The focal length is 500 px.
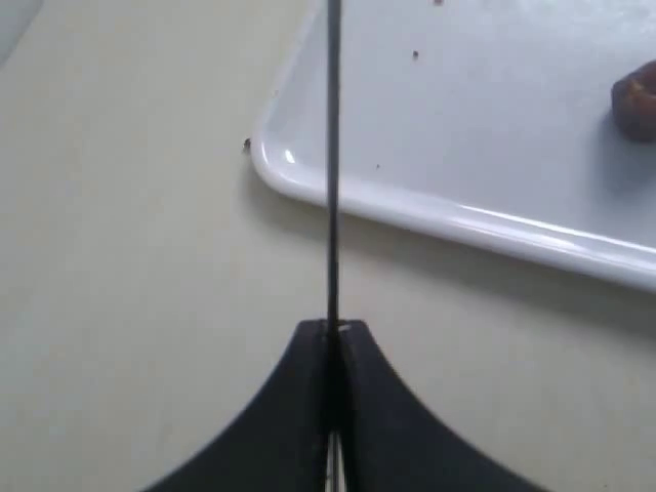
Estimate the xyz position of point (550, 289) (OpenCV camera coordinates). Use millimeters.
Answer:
(82, 24, 186)

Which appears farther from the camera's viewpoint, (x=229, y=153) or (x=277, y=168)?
(x=229, y=153)

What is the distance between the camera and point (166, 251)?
9.24 inches

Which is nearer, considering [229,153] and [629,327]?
[629,327]

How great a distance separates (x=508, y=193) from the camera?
0.203m

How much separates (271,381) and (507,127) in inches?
6.58

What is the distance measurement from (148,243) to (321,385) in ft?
0.573

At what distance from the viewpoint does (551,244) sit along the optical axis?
0.186m

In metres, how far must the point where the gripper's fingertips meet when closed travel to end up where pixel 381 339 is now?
0.078

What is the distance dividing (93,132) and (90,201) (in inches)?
1.72

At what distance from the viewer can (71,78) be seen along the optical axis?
303 millimetres

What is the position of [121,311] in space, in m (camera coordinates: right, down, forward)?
(-0.092, 0.040, 0.228)

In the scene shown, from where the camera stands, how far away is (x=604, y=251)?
182 millimetres

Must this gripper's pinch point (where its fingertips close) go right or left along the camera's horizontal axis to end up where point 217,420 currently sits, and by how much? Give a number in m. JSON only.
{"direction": "left", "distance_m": 0.044}

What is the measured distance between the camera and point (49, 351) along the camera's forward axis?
0.230 metres

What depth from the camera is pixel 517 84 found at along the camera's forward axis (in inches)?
8.72

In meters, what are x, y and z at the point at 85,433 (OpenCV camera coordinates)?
(-0.099, 0.087, 0.210)

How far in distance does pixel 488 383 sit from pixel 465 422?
0.051 ft

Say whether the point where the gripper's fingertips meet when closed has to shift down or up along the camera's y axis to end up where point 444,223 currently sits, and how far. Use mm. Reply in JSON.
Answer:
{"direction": "up", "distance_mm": 32}

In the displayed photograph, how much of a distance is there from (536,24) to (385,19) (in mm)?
70

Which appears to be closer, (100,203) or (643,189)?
(643,189)

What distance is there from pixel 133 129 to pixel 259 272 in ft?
0.379

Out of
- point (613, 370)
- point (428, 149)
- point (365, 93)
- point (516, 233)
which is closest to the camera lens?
point (613, 370)

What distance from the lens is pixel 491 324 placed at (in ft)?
0.611

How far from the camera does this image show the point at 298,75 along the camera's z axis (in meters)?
0.250

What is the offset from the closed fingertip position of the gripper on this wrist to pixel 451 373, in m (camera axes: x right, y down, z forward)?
(0.044, 0.023, 0.064)

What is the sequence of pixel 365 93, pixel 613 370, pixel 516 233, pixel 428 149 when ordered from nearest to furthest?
pixel 613 370
pixel 516 233
pixel 428 149
pixel 365 93
